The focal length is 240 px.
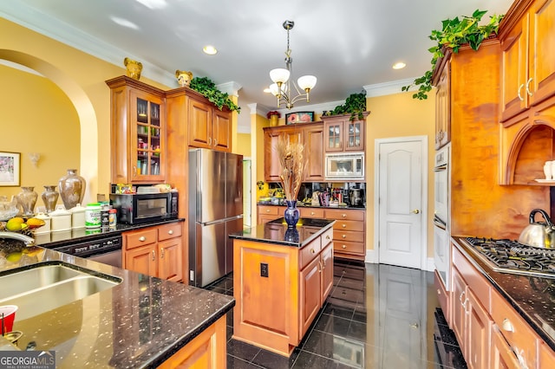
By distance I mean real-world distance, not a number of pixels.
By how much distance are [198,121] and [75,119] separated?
2.89m

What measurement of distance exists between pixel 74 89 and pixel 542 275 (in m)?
4.09

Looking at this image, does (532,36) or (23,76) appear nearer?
(532,36)

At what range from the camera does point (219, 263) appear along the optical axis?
11.0 ft

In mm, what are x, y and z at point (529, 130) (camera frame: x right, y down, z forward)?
(1625, -350, 1573)

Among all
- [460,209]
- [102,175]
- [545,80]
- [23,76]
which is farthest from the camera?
[23,76]

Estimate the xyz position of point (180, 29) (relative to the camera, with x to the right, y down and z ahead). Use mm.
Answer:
(-992, -1588, 2502)

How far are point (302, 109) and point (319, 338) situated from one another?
4.20 meters

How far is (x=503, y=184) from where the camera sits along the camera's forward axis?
1.86 meters

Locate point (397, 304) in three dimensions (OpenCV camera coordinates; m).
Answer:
(1.33, 1.33, 2.71)

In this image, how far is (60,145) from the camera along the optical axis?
14.0 ft

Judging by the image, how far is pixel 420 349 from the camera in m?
1.98

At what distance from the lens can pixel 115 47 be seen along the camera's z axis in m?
2.82

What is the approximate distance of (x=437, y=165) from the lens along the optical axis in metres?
2.54

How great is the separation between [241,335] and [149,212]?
167 centimetres

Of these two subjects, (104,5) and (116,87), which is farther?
(116,87)

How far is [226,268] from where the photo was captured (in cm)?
349

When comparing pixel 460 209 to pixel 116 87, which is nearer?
pixel 460 209

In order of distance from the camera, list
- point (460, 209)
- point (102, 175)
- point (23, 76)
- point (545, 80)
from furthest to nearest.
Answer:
point (23, 76)
point (102, 175)
point (460, 209)
point (545, 80)

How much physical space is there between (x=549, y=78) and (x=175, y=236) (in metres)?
3.45

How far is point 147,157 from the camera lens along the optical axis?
123 inches

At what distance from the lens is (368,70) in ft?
11.3

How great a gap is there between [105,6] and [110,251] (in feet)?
7.26
